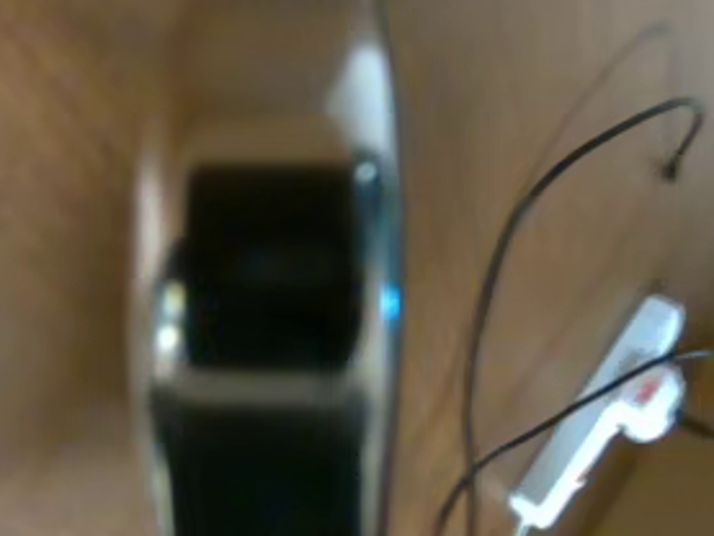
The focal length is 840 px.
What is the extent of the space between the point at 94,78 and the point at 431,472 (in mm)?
349

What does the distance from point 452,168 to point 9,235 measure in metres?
0.197

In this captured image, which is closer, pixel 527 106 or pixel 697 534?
pixel 527 106

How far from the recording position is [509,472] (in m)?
0.608

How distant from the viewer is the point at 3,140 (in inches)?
7.14

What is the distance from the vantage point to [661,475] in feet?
3.325

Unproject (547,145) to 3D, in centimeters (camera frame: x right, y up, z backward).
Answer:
(9.1, 5.9, -40.8)

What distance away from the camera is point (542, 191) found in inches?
16.96

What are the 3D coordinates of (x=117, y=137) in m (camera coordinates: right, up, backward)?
(-0.060, 0.033, -0.205)

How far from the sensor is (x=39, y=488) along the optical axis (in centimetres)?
23.9

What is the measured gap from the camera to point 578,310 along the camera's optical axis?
0.564 m

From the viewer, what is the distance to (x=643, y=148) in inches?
20.59

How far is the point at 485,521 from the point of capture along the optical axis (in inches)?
24.11

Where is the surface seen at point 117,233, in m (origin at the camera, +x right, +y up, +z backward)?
(-0.064, 0.009, -0.219)

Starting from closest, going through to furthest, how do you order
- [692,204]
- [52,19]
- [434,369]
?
[52,19], [434,369], [692,204]

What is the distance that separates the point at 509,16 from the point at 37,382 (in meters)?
0.222

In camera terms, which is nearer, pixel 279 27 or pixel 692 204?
pixel 279 27

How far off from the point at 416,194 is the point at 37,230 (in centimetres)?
16.7

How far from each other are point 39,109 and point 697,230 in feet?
2.119

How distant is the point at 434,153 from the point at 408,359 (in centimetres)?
10.8

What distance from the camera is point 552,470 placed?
0.645m

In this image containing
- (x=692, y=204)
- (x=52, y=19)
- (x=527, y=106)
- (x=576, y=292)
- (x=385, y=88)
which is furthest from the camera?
(x=692, y=204)

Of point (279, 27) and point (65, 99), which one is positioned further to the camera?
point (279, 27)
